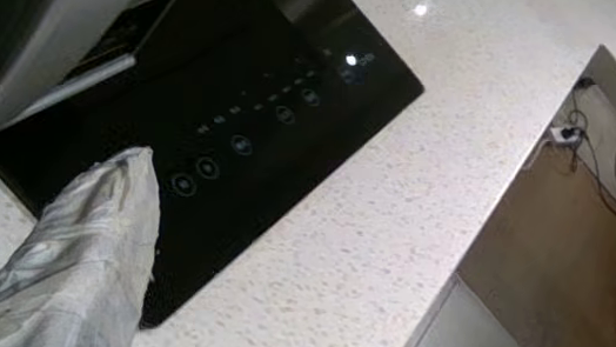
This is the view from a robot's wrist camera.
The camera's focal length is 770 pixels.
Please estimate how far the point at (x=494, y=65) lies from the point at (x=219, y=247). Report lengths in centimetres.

~37.0 cm

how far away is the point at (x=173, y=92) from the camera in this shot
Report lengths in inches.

I'd estimate 15.7 in.

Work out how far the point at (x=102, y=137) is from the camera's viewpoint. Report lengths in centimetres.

Estimated at 35.7 cm.

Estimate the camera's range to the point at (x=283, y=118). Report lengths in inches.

The camera is 17.3 in from the point at (x=283, y=118).

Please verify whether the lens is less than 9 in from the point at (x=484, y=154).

No

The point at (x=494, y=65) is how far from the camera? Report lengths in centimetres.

Maybe 64.9 cm.

